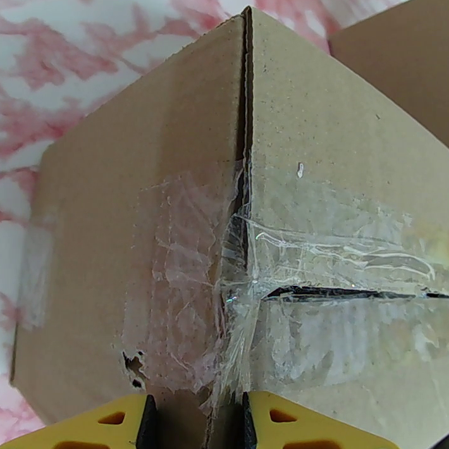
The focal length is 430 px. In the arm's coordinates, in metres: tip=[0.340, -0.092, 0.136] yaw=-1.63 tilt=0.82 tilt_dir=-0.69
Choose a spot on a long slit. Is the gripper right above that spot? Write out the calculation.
Long slit: at (368, 292)
Spot straight below the gripper: (171, 397)
Error right in the image ≈ 0.059 m
Error up in the image ≈ 0.023 m
Image right, in the arm's axes = (cos(yaw), sin(yaw)) = (cos(-1.63), sin(-1.63)) = (-0.059, -0.998)
Image up, in the arm's axes = (-sin(yaw), cos(yaw)) = (0.998, -0.059)
Move = error right × image right + error up × image up = 0.059 × (-0.059, -0.998) + 0.023 × (0.998, -0.059) = (0.019, -0.060) m
Target = tip + move = (0.340, -0.092) + (0.019, -0.060) = (0.359, -0.152) m
Distance to move = √(0.019² + (-0.060)²) = 0.063 m
Lined up (within 0.02 m)? 0.063 ≥ 0.02, so no
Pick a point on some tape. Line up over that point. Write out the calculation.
Tape: at (368, 260)
Spot straight below the gripper: (171, 397)
Error right in the image ≈ 0.056 m
Error up in the image ≈ 0.031 m
Image right, in the arm's axes = (cos(yaw), sin(yaw)) = (cos(-1.63), sin(-1.63)) = (-0.059, -0.998)
Image up, in the arm's axes = (-sin(yaw), cos(yaw)) = (0.998, -0.059)
Move = error right × image right + error up × image up = 0.056 × (-0.059, -0.998) + 0.031 × (0.998, -0.059) = (0.028, -0.058) m
Target = tip + move = (0.340, -0.092) + (0.028, -0.058) = (0.368, -0.150) m
Distance to move = √(0.028² + (-0.058)²) = 0.064 m
Lined up before the move (within 0.02 m)? 0.064 ≥ 0.02, so no
